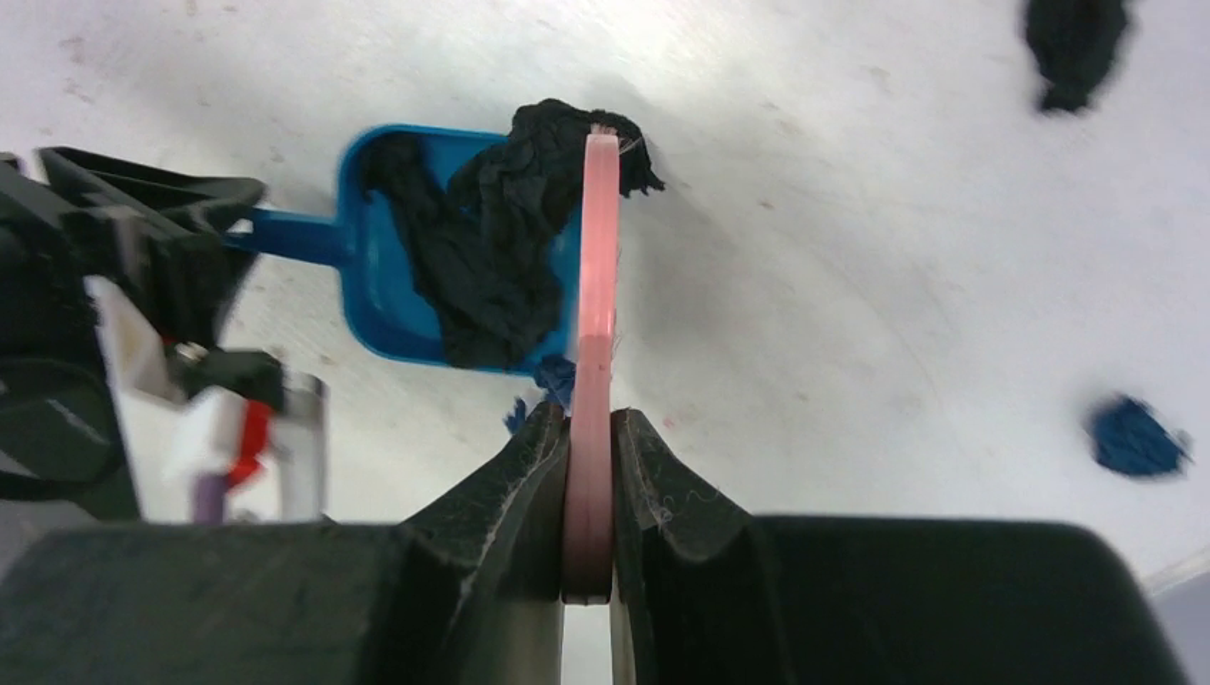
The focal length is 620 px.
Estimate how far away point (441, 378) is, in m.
0.364
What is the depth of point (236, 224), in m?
0.253
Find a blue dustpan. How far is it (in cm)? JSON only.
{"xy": [300, 241], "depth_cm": 28.1}
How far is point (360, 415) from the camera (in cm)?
38.1
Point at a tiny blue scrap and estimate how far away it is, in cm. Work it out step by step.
Pixel: (1140, 453)
Opposite edges: (1112, 470), (1156, 422)
Apparent size = sqrt((1156 - 1112)**2 + (470 - 422)**2) = 65 px
Physical size ~ 3.2 cm
Distance = focal length * physical size / apparent size = 620 * 3.2 / 65 = 30.5 cm
